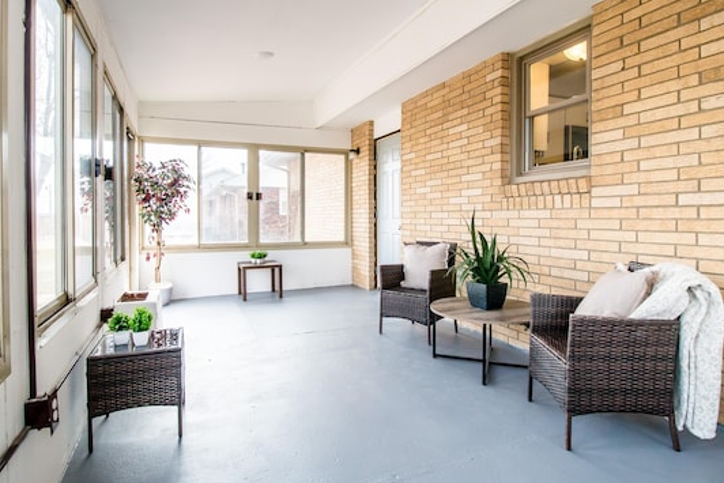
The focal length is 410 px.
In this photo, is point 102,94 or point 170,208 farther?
point 170,208

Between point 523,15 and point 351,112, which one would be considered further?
point 351,112

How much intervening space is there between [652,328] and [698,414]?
51cm

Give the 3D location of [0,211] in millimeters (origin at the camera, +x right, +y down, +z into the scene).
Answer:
(-1132, -94, 1220)

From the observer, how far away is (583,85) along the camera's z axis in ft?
10.7

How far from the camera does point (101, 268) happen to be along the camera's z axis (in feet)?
9.65

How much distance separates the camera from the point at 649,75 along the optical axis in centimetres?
261

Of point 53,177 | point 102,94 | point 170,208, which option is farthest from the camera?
point 170,208

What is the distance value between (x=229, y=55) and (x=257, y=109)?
2.04 m

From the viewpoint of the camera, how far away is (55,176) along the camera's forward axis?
2.02 m

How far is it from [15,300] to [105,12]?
277 cm

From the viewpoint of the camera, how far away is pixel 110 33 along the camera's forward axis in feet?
11.1

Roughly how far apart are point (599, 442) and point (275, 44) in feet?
13.8

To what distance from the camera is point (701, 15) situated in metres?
2.33

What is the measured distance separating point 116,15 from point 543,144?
3765 millimetres

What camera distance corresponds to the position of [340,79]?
5.52 m

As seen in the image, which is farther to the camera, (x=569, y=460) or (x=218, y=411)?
(x=218, y=411)

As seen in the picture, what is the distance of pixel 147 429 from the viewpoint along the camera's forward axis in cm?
229

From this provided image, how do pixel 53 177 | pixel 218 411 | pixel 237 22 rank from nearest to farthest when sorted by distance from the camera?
pixel 53 177, pixel 218 411, pixel 237 22

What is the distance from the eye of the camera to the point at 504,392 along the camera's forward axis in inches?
111

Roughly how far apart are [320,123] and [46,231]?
499 centimetres

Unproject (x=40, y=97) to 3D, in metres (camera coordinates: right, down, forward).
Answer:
(-1.46, -0.65, 1.75)

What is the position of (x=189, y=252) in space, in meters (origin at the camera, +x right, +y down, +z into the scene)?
(-2.56, 0.16, 5.92)
